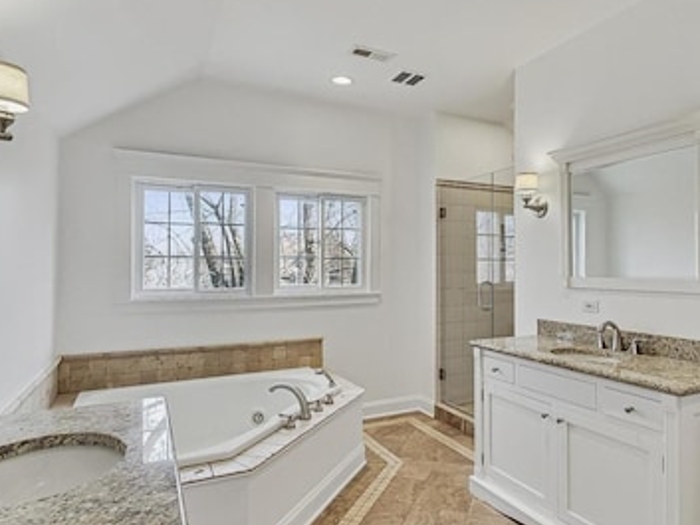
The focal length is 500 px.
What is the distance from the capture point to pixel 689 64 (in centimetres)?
232

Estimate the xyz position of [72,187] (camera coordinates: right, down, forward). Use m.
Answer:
(-1.84, -0.49, 3.64)

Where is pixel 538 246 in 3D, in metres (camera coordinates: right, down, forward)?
(1.26, -0.10, 3.19)

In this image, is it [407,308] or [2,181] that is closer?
[2,181]

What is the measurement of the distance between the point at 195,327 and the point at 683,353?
320 centimetres

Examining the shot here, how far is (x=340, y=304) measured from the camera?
4306mm

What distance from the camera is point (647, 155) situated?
2.49 meters

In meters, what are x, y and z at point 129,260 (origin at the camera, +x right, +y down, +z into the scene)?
(-1.55, 0.01, 3.77)

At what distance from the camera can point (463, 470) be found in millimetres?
3142

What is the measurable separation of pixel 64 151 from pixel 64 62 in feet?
4.00

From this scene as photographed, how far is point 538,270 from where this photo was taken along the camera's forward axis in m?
3.18

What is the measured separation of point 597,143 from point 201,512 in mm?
2681

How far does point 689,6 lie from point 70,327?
408 centimetres

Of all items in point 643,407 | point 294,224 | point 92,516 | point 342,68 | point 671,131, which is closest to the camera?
point 92,516

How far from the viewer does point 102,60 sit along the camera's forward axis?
2778 millimetres

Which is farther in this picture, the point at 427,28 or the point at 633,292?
the point at 427,28

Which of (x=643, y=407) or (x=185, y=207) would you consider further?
(x=185, y=207)

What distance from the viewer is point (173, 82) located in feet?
12.2

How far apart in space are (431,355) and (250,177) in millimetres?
2150

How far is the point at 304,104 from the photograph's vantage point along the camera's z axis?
169 inches

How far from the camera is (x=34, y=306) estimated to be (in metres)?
2.94

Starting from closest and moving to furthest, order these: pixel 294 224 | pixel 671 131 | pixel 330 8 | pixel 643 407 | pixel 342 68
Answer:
pixel 643 407 → pixel 671 131 → pixel 330 8 → pixel 342 68 → pixel 294 224

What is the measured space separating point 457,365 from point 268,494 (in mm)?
2475
